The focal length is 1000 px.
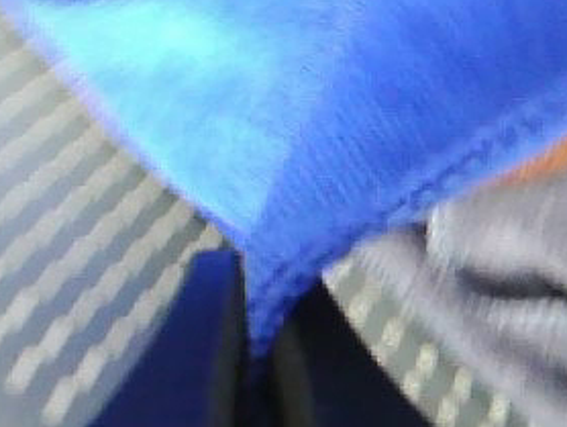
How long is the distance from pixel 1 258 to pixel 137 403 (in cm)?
15.5

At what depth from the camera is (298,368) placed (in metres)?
0.09

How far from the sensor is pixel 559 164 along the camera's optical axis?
0.22m

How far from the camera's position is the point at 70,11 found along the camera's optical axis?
0.23 m

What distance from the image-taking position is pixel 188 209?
0.26 metres

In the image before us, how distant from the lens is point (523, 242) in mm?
234

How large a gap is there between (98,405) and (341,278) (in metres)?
0.07

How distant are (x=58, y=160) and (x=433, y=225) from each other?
0.311 ft

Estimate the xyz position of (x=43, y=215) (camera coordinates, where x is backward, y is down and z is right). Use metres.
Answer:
(-0.243, 0.000, -0.058)

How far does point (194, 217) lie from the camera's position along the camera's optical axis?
0.26 meters

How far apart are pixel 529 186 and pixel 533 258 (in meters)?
0.02

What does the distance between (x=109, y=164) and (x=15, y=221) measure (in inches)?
1.22

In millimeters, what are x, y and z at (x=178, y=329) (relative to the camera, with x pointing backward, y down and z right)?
(-98, 11, -10)

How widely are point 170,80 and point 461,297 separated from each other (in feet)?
0.28

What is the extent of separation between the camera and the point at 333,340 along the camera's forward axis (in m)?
0.10

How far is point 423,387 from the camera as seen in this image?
0.26 metres

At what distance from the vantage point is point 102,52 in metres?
0.23

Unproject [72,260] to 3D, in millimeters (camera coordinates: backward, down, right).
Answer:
(-240, 11, -50)
